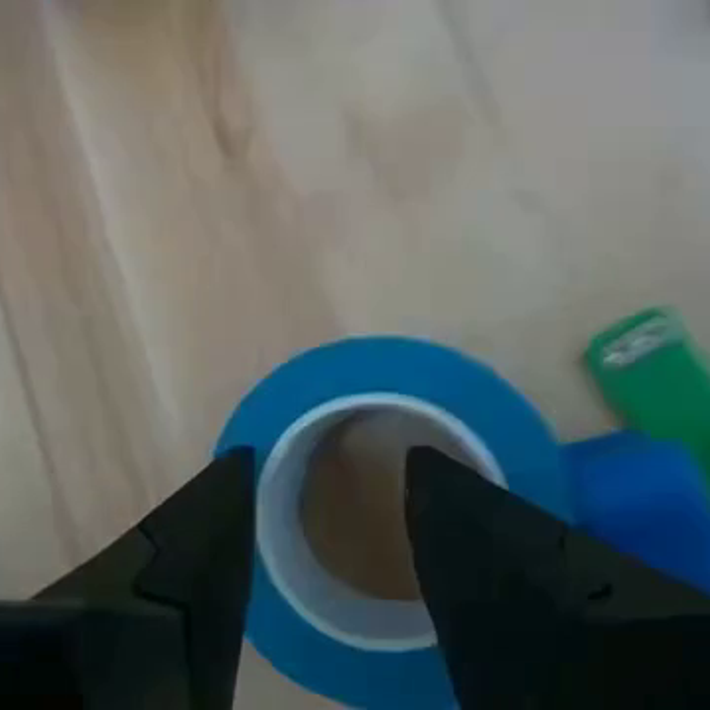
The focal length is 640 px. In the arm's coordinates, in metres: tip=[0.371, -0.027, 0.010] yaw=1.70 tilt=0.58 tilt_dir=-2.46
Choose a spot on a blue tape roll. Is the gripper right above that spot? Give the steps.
Blue tape roll: pixel (401, 365)
Spot straight below the gripper: (361, 468)
Gap right in the image: about 0.012 m
Gap up in the image: about 0.018 m
Image right, in the arm's axes = (cos(yaw), sin(yaw)) = (cos(1.70), sin(1.70)) = (-0.129, 0.992)
Image up, in the arm's axes = (-sin(yaw), cos(yaw)) = (-0.992, -0.129)
Move = gap right * image right + gap up * image up = 0.012 * (-0.129, 0.992) + 0.018 * (-0.992, -0.129) = (-0.019, 0.010) m
Goal = tip + move = (0.371, -0.027) + (-0.019, 0.010) = (0.352, -0.017) m
Distance to move = sqrt((-0.019)^2 + 0.010^2) = 0.021 m
Lined up (within 0.02 m)? 0.021 >= 0.02, so no
